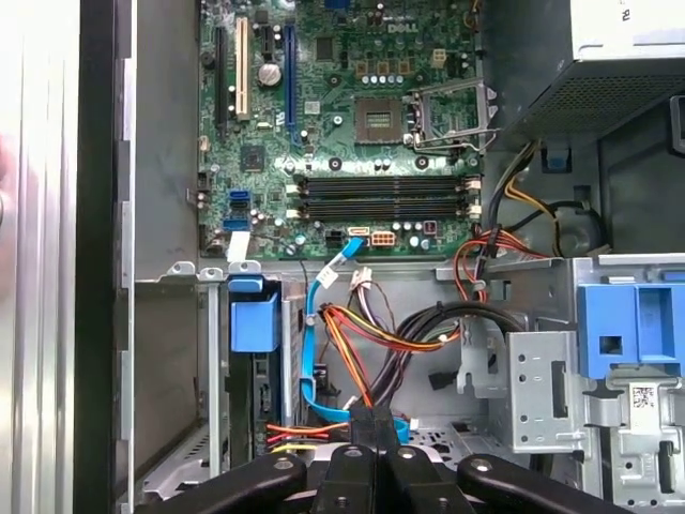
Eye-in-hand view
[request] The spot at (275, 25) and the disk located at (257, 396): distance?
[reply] around 0.321 m
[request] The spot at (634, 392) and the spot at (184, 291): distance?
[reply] around 0.311 m
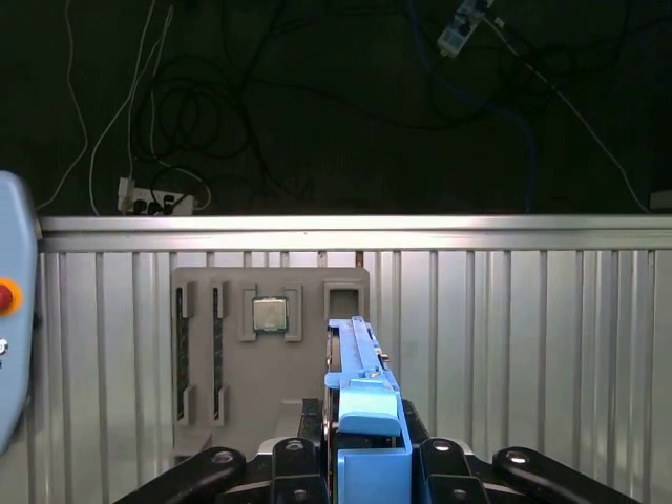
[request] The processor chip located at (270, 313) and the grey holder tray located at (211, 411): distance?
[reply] around 0.116 m
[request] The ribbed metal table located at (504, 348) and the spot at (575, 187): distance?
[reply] around 1.075 m
